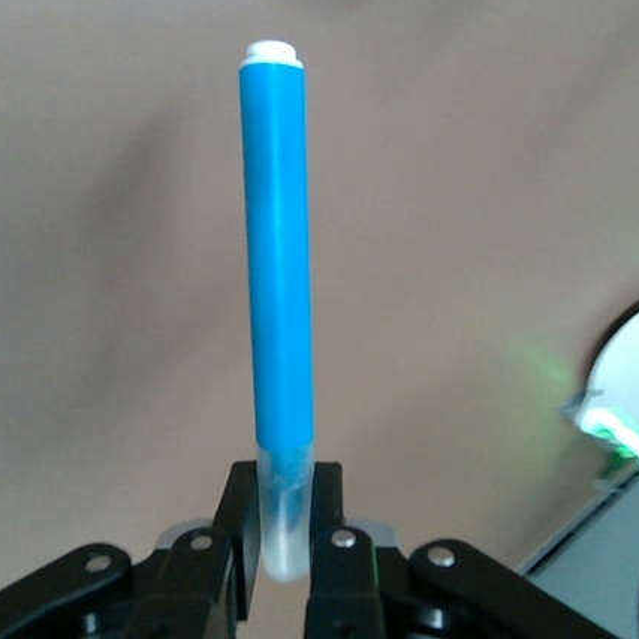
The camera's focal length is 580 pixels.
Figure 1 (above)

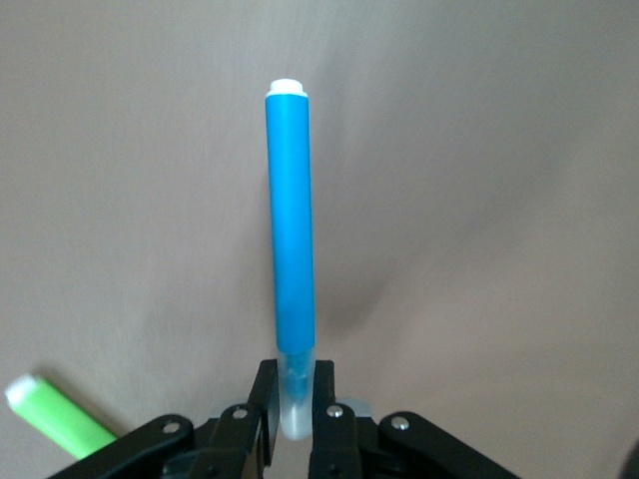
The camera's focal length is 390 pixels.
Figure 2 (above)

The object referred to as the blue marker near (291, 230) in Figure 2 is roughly 13 cm long.
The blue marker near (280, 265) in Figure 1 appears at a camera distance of 13 cm.
